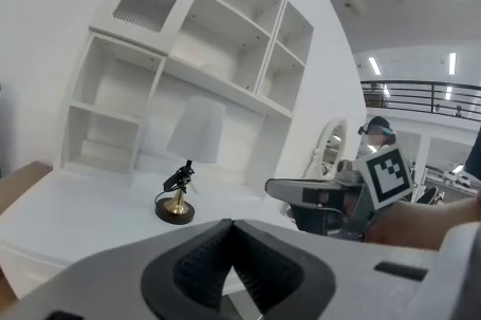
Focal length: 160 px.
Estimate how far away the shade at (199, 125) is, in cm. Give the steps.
Actual size ≈ 16.7 cm
Opposite edges: (190, 158), (207, 99)
Size in pixels = √((207 − 190)² + (158 − 99)²) = 61 px
Distance from the camera = focal length × actual size / size in pixels = 160 × 16.7 / 61 = 43.8 cm
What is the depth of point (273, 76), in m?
0.986
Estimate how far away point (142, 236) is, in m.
0.330
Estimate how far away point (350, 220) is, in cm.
14.8
